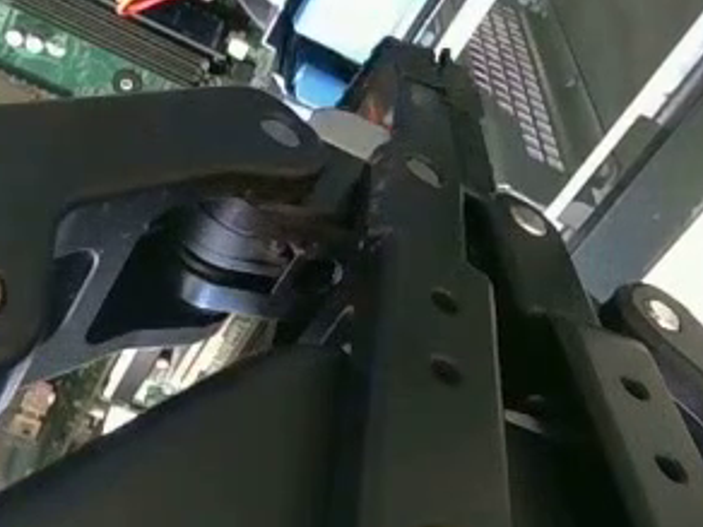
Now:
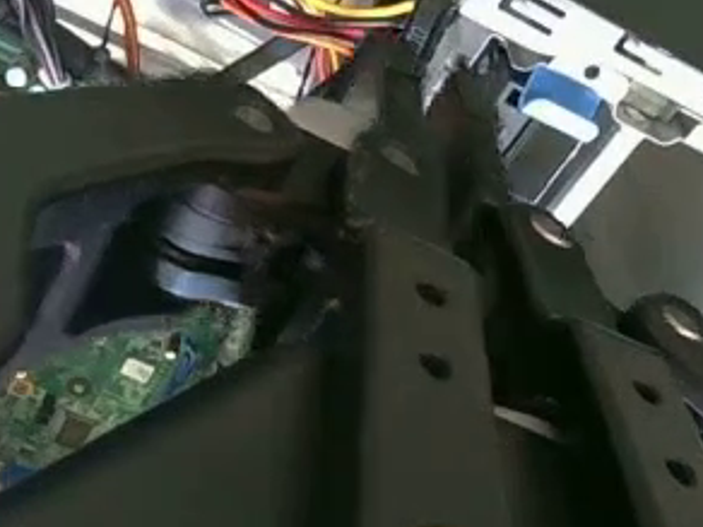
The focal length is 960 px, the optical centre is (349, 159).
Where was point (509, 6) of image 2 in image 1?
out of view
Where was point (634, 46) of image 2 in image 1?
out of view
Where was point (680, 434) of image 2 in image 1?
on the gripper
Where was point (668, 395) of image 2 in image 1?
on the gripper
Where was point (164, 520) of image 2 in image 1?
on the gripper
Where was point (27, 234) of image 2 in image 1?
on the gripper
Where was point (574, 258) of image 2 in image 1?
on the gripper
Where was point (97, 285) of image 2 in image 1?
on the gripper
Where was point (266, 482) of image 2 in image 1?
on the gripper
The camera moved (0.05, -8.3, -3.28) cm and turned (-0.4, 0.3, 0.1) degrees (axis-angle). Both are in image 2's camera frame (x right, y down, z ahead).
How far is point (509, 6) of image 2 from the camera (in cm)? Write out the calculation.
In image 1: out of view, so can't triangulate
Estimated depth ≈ 17.5 cm
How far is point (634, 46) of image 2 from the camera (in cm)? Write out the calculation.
In image 1: out of view, so can't triangulate
Estimated depth ≈ 17.9 cm
